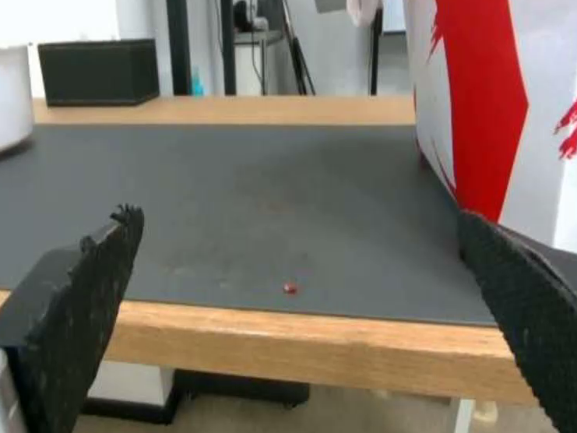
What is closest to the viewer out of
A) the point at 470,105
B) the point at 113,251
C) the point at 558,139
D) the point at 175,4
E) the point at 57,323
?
the point at 57,323

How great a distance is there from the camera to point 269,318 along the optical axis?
0.766ft

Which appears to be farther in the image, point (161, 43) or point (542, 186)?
point (161, 43)

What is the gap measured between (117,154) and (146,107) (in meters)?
0.29

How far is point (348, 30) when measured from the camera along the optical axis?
2.85 meters

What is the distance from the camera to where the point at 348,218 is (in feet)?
1.08

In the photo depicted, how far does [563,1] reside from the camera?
17.9 centimetres

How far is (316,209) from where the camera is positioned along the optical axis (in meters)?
0.34

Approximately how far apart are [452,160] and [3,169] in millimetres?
495

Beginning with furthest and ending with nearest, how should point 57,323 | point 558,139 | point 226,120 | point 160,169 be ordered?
point 226,120 > point 160,169 > point 558,139 > point 57,323

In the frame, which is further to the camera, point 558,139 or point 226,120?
point 226,120

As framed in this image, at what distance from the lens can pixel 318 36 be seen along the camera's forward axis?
292.0 cm

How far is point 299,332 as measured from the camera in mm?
225

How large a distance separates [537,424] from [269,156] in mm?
1135

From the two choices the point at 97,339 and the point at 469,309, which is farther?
the point at 469,309

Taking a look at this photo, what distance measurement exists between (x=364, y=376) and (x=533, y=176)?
12.4 centimetres

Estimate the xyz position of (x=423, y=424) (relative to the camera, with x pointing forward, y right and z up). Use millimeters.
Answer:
(1163, 407, -475)

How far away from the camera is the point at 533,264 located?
0.316 feet

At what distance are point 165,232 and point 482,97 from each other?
0.24 m

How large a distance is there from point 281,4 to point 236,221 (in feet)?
8.37

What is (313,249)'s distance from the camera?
290 millimetres

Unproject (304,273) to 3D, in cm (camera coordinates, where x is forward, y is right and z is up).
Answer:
(26.6, 1.1, -3.0)

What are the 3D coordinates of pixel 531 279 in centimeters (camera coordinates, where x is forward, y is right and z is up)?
(9.6, 6.0, -1.2)
